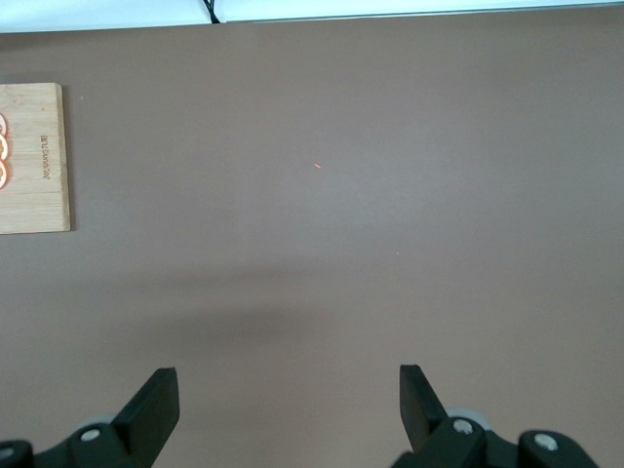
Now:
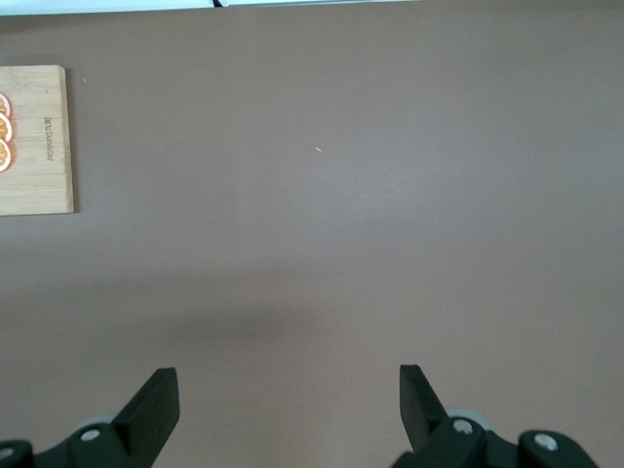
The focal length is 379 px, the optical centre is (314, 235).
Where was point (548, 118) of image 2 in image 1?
[549, 133]
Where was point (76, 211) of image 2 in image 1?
[73, 229]
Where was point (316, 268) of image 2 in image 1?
[316, 286]
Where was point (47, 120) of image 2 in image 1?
[43, 138]
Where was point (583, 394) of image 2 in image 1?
[589, 413]
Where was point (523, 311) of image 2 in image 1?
[526, 328]
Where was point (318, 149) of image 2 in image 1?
[317, 166]
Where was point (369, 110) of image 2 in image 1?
[368, 126]
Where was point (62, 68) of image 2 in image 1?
[59, 86]
